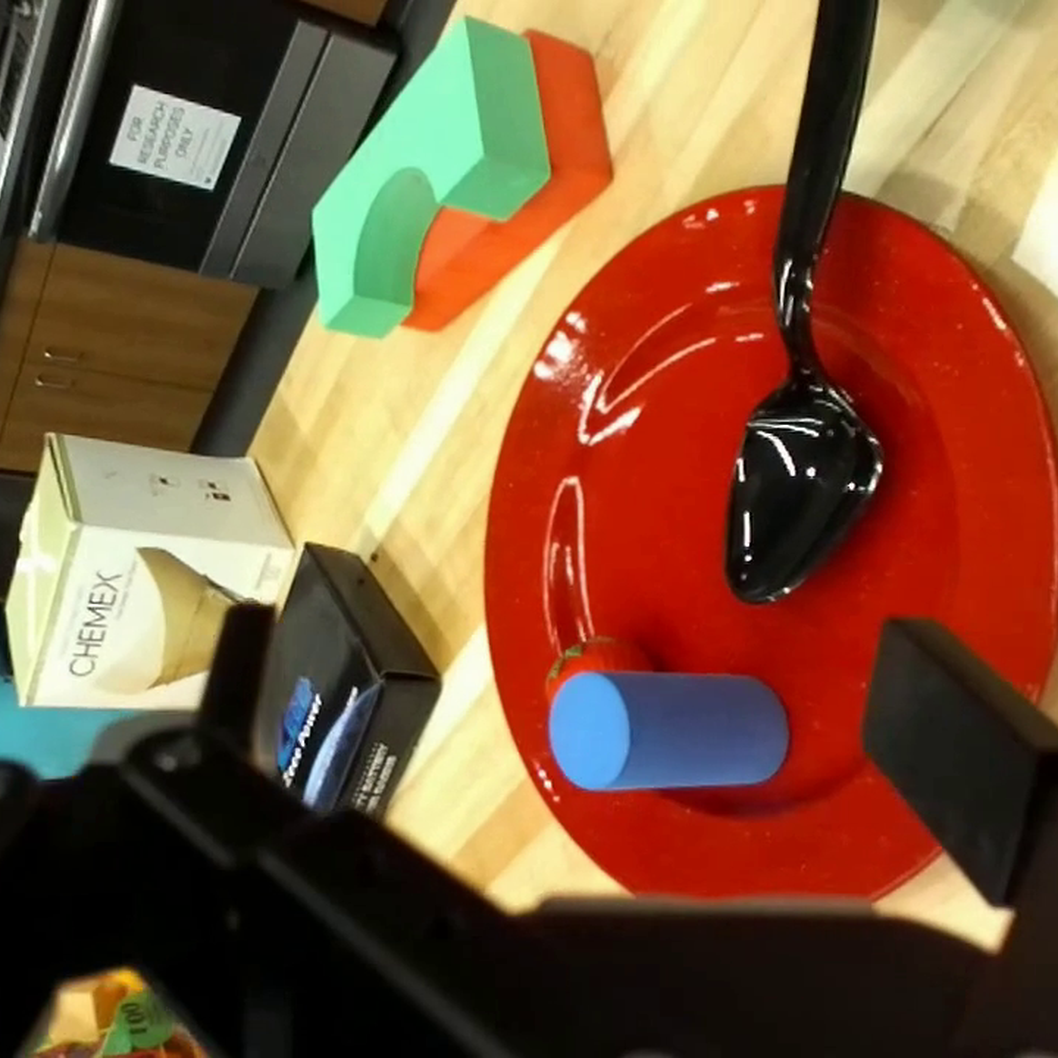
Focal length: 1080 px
How far is the spoon at (x=805, y=482) from where the picture was taken?
35.2 cm
Confirm or deny: the blue cylinder at (x=648, y=729) is wider than 7 cm.
no
distance from camera to the red block at (x=478, y=247)?
52.1 cm
What is the longest dimension of the blue cylinder at (x=648, y=729)?
8.4 cm
As seen in the photo, which lies farther from the camera: the red plate at (x=654, y=372) or the blue cylinder at (x=648, y=729)?
the red plate
